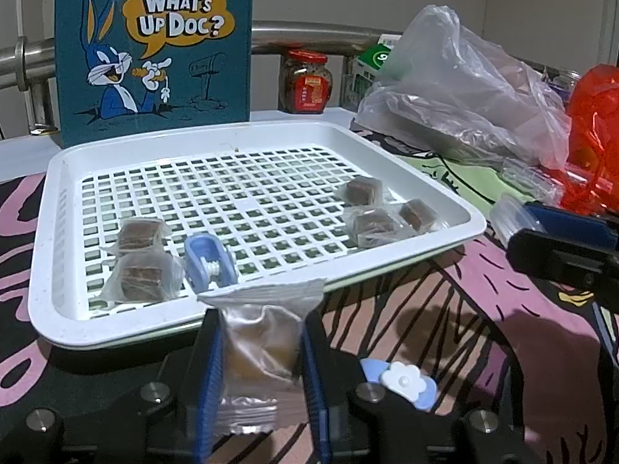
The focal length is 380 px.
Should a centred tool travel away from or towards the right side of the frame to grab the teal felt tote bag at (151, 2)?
Away from
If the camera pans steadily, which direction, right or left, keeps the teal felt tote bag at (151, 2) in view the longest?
Left
